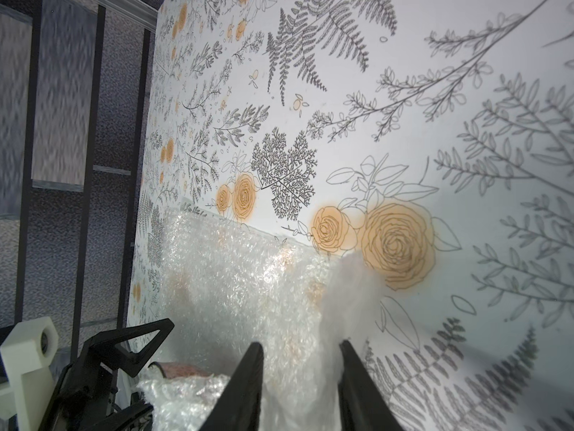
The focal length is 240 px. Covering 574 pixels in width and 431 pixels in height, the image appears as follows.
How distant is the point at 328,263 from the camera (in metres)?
0.15

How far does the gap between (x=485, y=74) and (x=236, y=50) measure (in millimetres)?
231

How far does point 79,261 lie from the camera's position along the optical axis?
0.58 meters

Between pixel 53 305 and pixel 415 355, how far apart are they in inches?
29.42

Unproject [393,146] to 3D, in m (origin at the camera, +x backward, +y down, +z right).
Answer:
(-0.120, -0.033, 0.054)

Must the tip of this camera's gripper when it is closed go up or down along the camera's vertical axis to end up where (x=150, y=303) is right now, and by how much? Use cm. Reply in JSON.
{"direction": "down", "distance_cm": 9.9}

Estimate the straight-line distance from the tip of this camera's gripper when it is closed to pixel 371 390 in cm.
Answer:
3.7

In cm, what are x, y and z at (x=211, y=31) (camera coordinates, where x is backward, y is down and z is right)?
(-30.6, -21.4, -9.4)

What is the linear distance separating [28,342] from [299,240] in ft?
0.74

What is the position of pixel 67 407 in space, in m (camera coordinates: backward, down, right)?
(-0.226, 0.163, -0.199)

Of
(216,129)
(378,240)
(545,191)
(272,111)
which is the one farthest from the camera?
(216,129)

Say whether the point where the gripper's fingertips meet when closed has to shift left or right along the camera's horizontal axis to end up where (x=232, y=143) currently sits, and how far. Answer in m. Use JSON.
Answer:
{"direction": "left", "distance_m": 0.059}

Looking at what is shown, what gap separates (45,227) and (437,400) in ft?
2.39

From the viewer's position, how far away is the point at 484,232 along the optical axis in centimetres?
9.0

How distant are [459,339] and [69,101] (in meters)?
0.74

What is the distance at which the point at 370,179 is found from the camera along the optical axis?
129 mm

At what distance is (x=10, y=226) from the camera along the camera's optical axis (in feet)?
1.66

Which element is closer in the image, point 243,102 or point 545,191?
point 545,191

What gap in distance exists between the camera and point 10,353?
190 millimetres

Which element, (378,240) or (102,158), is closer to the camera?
(378,240)

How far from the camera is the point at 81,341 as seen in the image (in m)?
0.60

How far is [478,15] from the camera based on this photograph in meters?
0.10

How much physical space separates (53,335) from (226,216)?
0.587ft

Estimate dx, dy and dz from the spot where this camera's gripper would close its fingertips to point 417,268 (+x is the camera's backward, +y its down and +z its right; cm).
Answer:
(-1.3, -2.9, 5.5)

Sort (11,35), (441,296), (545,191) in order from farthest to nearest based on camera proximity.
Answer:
(11,35) > (441,296) > (545,191)

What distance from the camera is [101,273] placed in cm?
60.7
